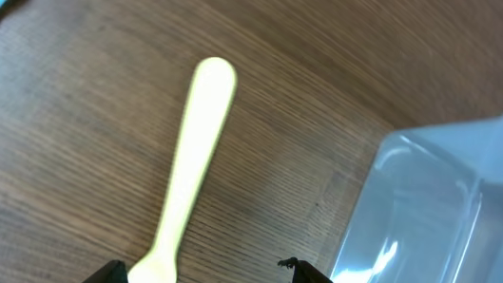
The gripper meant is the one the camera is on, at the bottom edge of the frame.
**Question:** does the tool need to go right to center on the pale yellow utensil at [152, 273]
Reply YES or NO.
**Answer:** NO.

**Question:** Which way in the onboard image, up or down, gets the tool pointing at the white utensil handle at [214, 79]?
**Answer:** Up.

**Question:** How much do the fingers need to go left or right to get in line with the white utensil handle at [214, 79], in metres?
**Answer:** Right by 0.002 m.

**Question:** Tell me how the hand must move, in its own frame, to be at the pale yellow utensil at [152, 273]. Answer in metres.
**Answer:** Left by 0.030 m, then down by 0.048 m, then forward by 0.047 m.

